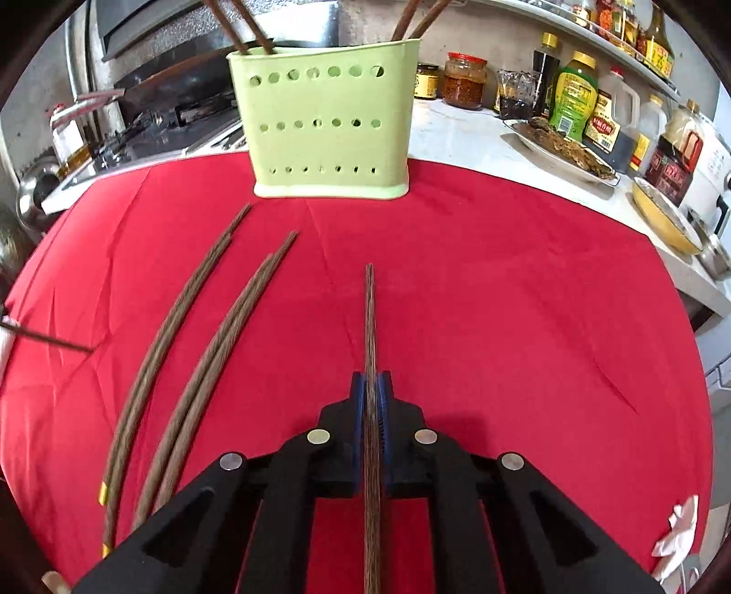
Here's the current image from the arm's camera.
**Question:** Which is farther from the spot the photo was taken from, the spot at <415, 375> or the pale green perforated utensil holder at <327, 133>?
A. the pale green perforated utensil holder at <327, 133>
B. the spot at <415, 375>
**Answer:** A

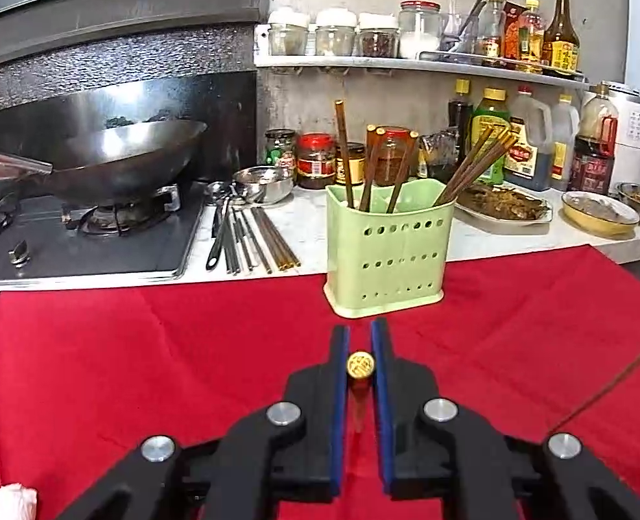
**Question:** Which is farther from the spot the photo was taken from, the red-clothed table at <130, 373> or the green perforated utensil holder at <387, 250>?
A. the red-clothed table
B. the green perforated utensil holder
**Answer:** B

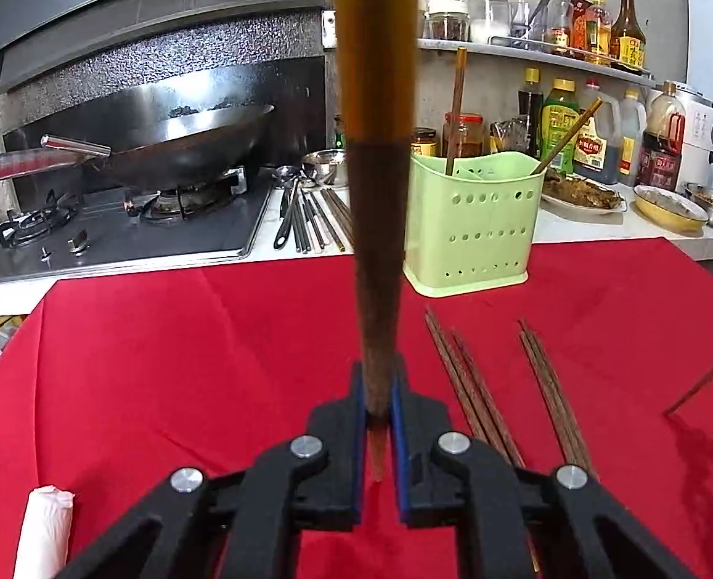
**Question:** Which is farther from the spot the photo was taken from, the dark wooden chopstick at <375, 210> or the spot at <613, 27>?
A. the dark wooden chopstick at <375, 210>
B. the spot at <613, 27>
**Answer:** B

